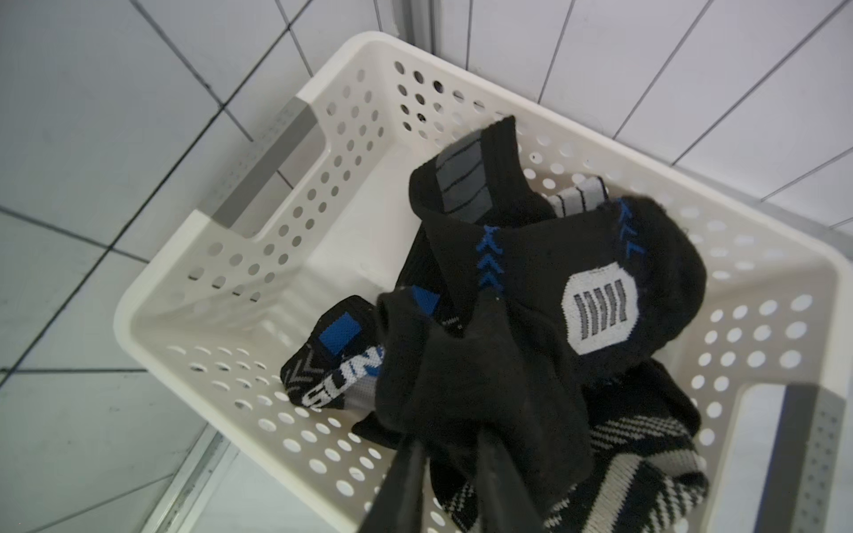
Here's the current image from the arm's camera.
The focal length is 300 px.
Q: Lining up with the white basket at pixel <277, 230> — what's the left/right and up/down move for the gripper, in inches?
A: Shift it 4.1 inches to the left and 0.9 inches up.
Q: Range to the white basket at pixel <277, 230>, in inches?
A: 7.5 inches.
